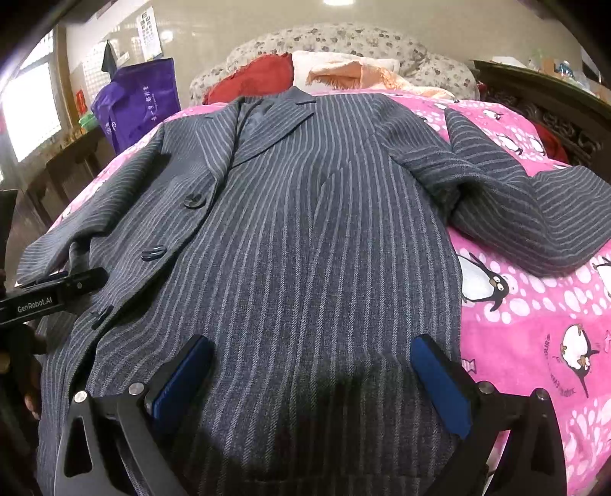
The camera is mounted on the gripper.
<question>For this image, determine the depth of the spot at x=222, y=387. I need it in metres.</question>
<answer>0.090 metres</answer>
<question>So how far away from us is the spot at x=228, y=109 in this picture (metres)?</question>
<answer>0.293 metres</answer>
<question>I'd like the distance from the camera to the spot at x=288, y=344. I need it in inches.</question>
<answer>4.1 inches</answer>
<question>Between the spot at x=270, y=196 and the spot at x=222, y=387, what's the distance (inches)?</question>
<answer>5.6 inches</answer>
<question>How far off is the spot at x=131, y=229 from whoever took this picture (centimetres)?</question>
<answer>18.1 centimetres</answer>
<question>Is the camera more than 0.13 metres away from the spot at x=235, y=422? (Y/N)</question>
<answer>N</answer>
